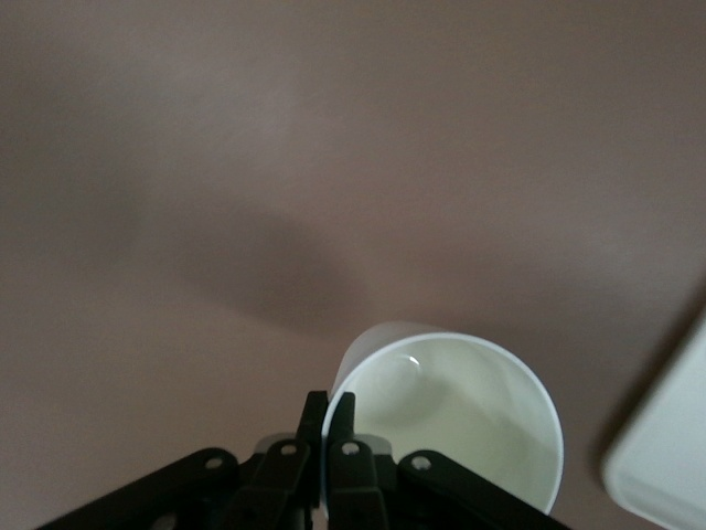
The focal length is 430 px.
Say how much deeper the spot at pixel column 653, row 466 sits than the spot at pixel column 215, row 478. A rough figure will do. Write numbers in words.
Twenty centimetres

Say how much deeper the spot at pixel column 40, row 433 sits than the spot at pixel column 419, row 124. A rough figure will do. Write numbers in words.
Seven centimetres

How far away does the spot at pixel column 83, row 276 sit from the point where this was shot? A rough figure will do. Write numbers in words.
Thirty-two centimetres

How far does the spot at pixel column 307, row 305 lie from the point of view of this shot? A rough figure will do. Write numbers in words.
Thirty-one centimetres

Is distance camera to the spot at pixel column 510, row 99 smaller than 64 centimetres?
Yes

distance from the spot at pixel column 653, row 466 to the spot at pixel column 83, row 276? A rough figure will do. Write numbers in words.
Forty-four centimetres

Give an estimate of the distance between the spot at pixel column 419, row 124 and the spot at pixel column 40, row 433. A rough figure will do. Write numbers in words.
Thirty-nine centimetres

